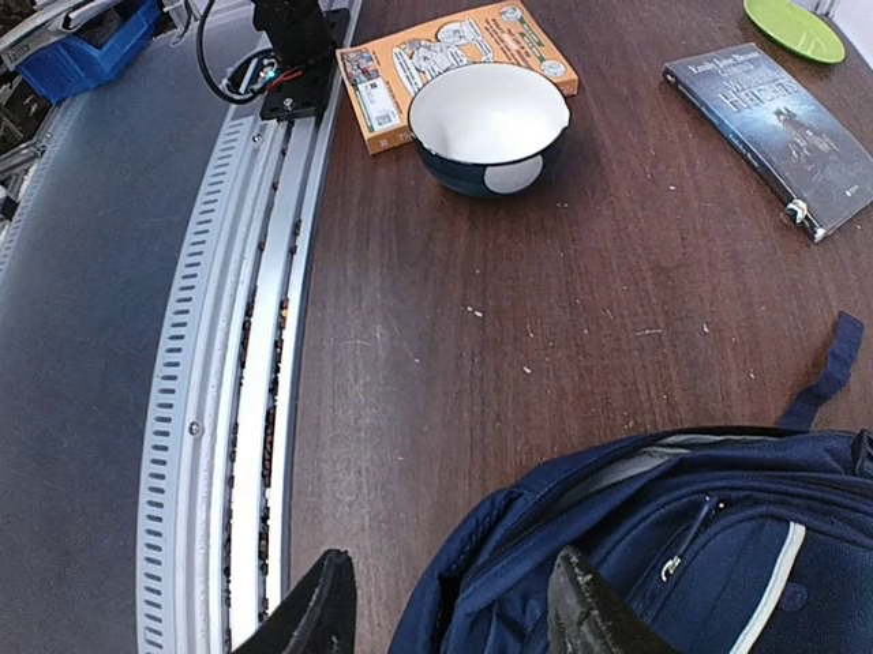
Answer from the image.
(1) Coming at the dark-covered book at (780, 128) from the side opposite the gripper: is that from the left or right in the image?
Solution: right
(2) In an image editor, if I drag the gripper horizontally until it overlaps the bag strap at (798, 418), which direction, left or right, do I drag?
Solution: right
